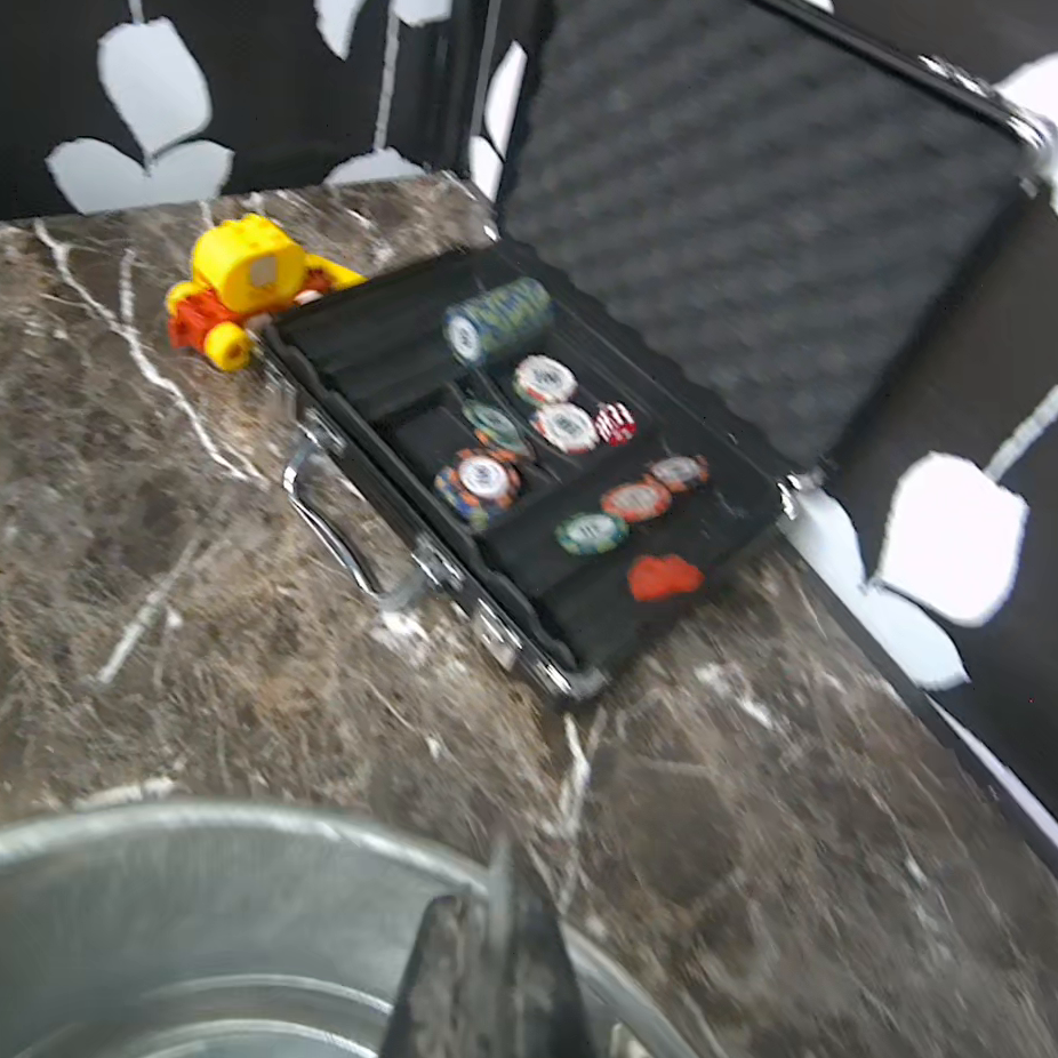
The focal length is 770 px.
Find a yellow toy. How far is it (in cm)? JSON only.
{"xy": [255, 272], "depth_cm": 47.9}
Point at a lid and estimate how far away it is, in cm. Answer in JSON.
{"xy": [758, 182], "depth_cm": 42.6}
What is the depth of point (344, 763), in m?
0.35
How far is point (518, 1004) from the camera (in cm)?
7.3
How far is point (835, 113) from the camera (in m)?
0.38
